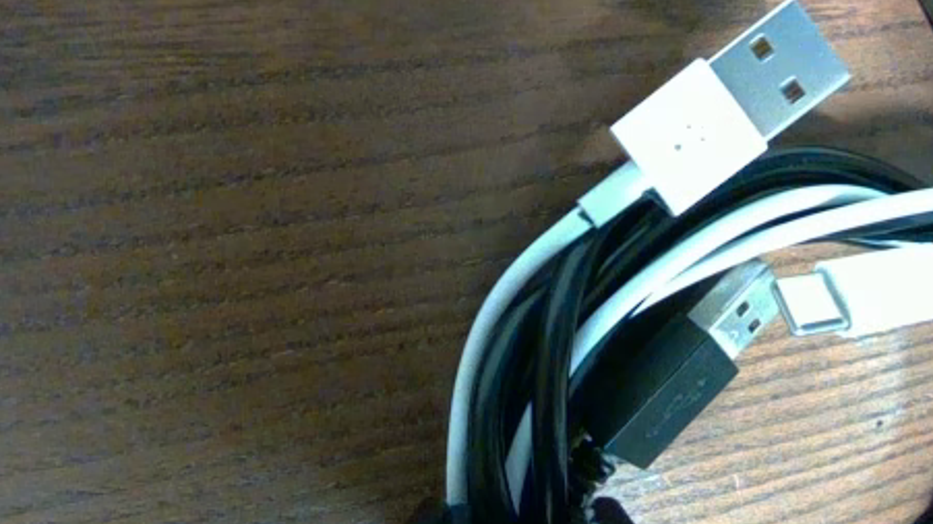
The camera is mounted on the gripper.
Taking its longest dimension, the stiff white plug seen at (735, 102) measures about 2.7 cm.
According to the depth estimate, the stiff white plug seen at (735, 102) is 7.9 cm from the camera.
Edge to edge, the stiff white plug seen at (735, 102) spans 1.3 cm.
